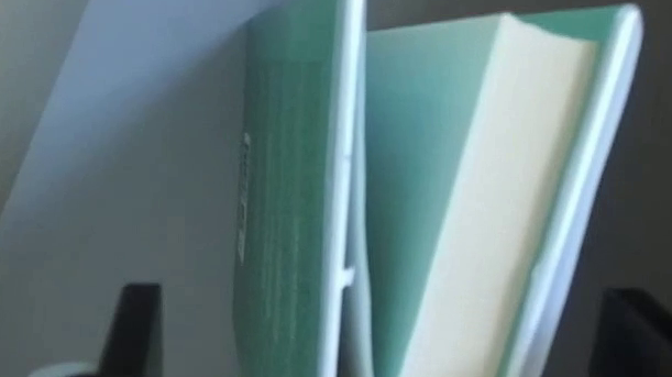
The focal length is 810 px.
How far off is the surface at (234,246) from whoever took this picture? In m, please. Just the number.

0.389

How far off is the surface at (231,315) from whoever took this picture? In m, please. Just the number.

0.392

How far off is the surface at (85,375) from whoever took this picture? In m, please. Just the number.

0.112

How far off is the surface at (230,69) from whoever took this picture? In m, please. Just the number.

0.377

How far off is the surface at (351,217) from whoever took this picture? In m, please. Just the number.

0.158

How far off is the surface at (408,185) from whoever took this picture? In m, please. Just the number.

0.182

